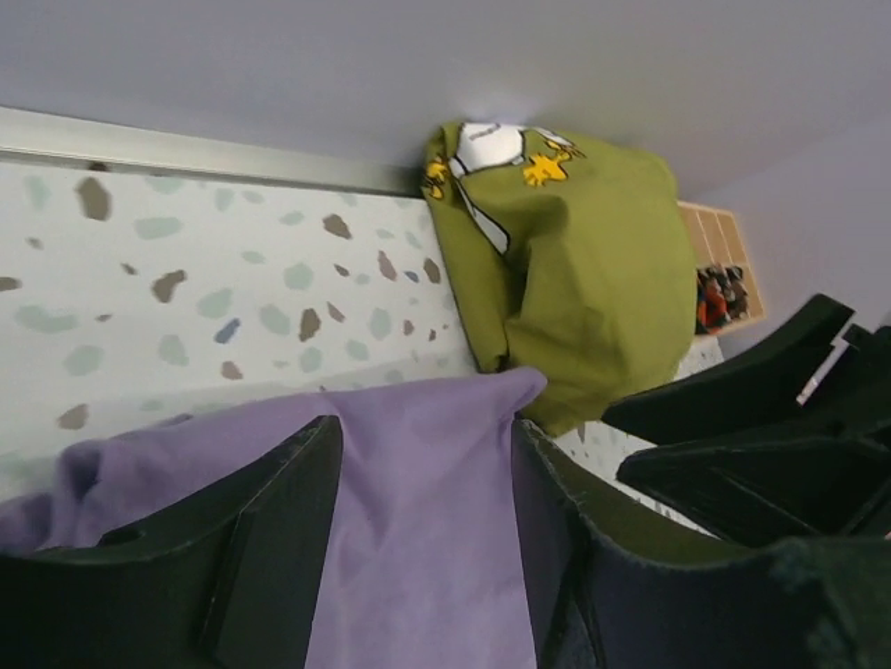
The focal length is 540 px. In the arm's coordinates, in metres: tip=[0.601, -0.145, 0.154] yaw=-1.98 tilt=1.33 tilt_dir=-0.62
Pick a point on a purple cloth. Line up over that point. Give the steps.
Purple cloth: pixel (422, 577)
Going straight down, the gripper lands at: (221, 485)
Error right in the image ≈ 0.111 m
Error up in the image ≈ -0.038 m
Image right, in the arm's axes = (cos(yaw), sin(yaw)) = (cos(-1.98), sin(-1.98)) = (-0.398, -0.917)
Image up, in the arm's axes = (-sin(yaw), cos(yaw)) = (0.917, -0.398)
Move = error right · image right + error up · image up = 0.111 · (-0.398, -0.917) + (-0.038) · (0.917, -0.398) = (-0.079, -0.087) m
Goal = tip + move = (0.601, -0.145) + (-0.079, -0.087) = (0.522, -0.232) m
Distance to move = √((-0.079)² + (-0.087)²) = 0.118 m
Lined up before the move (within 0.02 m)? 0.118 ≥ 0.02, so no
